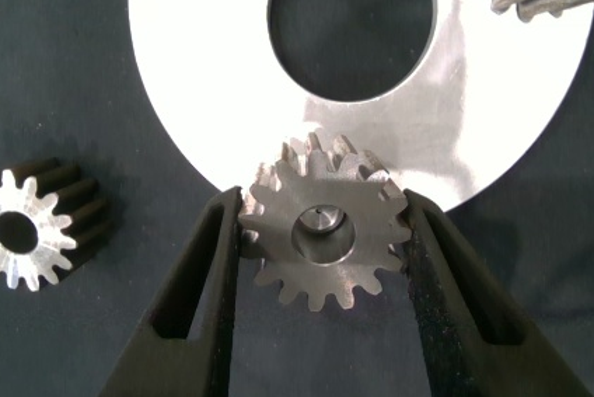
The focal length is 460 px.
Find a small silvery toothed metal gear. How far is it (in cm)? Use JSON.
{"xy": [37, 227], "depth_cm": 14.7}
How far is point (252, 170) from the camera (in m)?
0.15
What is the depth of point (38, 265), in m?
0.15
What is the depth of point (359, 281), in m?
0.11
